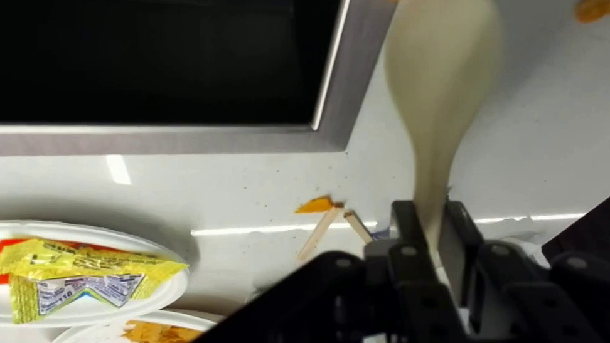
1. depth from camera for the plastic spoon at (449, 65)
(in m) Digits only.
0.152
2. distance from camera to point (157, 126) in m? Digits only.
0.186
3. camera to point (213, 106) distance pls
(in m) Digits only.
0.182
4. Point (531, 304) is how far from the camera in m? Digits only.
0.093
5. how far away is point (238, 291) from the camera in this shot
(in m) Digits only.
0.358
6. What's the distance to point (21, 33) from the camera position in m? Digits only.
0.151
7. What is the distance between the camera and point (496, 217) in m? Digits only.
0.304
